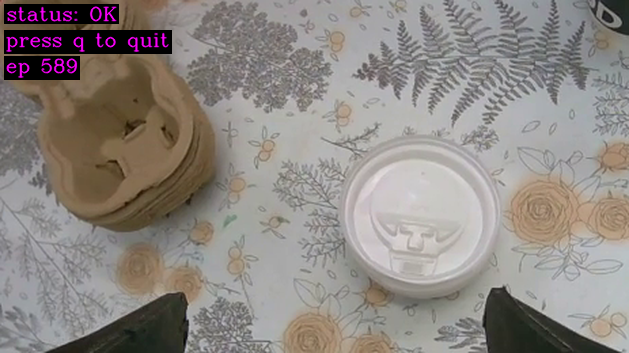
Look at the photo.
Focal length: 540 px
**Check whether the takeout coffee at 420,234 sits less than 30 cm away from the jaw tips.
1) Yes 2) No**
1)

